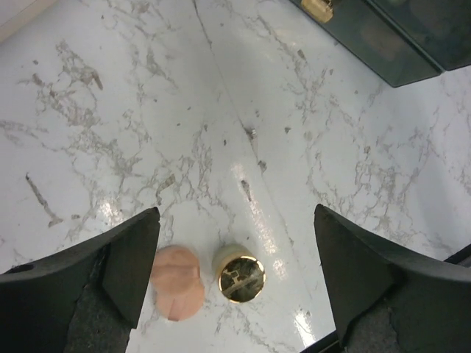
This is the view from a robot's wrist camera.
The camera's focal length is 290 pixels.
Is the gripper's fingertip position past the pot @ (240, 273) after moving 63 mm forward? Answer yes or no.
Yes.
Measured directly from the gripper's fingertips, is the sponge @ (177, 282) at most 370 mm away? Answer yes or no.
Yes.
